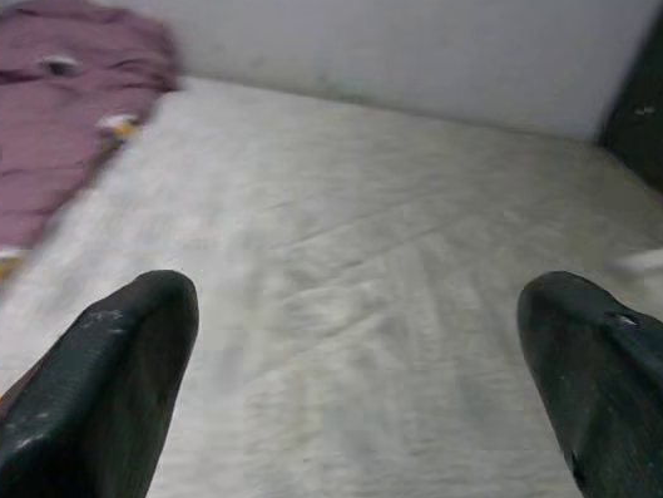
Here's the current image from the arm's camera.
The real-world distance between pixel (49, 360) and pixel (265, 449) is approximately 457 millimetres.
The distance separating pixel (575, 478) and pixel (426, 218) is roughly 881 millimetres.
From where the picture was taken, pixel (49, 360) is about 65 millimetres away.
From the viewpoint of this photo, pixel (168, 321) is 87 millimetres away.
